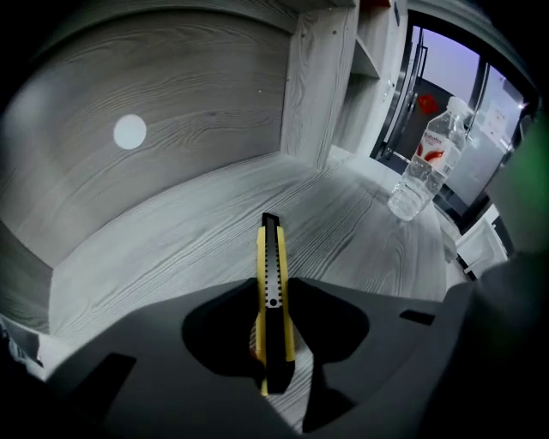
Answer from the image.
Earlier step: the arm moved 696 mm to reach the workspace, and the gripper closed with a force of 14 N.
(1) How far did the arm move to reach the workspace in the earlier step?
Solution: 696 mm
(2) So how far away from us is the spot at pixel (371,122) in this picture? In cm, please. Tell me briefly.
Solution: Estimated at 30.6cm.
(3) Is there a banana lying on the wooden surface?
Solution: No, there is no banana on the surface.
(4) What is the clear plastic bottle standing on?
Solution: The grey wooden surface
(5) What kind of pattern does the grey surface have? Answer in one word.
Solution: Woodgrain
